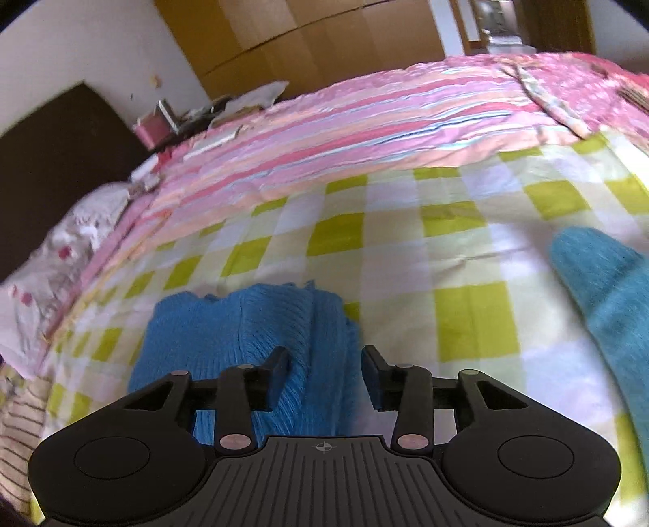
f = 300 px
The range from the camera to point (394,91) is 590 mm.
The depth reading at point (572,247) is 134 mm.
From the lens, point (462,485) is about 42 mm away.
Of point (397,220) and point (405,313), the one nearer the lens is point (405,313).
